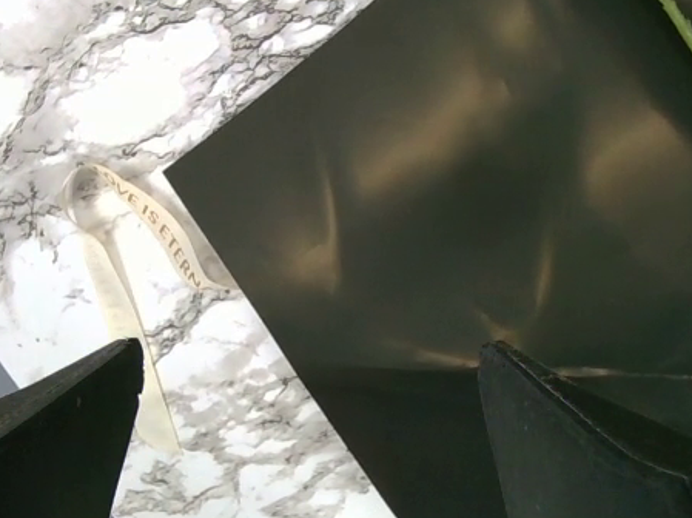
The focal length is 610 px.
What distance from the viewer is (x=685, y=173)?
0.949 ft

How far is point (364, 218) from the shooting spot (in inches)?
12.53

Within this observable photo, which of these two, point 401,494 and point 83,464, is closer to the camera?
point 83,464

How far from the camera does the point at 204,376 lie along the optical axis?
384 millimetres

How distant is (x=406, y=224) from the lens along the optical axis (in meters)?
0.32

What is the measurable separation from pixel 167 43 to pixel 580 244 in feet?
0.82

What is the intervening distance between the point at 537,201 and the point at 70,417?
9.86 inches

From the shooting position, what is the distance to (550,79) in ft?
0.96

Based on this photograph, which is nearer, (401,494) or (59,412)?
(59,412)

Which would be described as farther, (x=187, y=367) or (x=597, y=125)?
(x=187, y=367)

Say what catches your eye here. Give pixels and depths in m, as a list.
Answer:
- cream ribbon (114, 293): 0.384 m
- white marble table (68, 39): 0.352 m
- glossy black wrapper (484, 162): 0.304 m

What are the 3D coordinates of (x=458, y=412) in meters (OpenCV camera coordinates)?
(0.057, 0.078, 0.307)

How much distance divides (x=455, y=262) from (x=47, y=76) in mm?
265

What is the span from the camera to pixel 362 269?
0.32m

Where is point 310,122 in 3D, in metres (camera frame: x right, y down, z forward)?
(-0.019, -0.071, 0.319)

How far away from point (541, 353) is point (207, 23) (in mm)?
253

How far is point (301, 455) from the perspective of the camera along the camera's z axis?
1.257 feet

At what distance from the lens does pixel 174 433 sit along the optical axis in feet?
1.31
